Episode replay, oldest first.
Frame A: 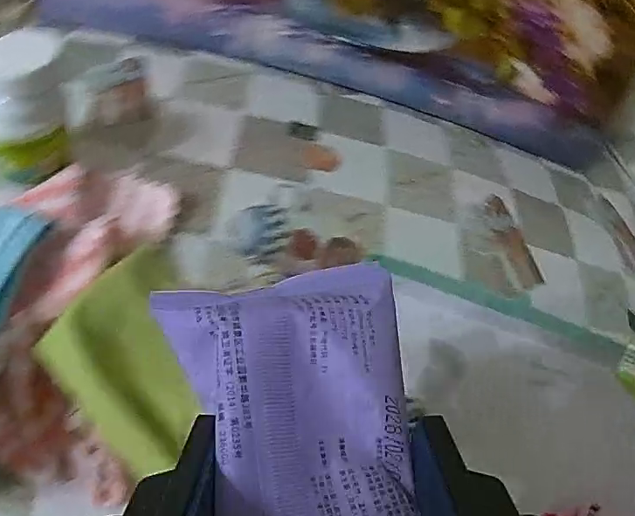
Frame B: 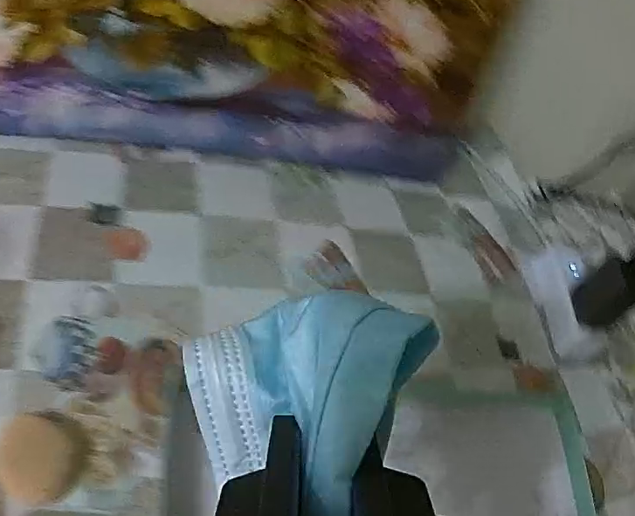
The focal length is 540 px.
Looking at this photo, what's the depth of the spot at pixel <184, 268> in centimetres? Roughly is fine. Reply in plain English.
Around 37 cm.

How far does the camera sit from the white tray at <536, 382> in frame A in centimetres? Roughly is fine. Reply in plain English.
35 cm, roughly.

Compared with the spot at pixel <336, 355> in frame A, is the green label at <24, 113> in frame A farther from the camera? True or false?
True

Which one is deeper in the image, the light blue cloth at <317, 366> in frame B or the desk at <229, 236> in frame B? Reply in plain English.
The desk is more distant.

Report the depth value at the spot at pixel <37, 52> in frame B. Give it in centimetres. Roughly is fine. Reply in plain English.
36 cm.

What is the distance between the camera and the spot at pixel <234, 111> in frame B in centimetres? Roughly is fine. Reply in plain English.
It's roughly 44 cm from the lens.

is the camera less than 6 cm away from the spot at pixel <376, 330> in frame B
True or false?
False

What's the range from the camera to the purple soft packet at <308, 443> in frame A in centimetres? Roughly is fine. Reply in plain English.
Around 11 cm.

